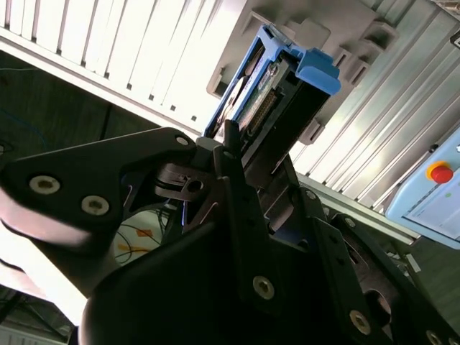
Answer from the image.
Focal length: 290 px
- the red button breadth (millimetres): 29
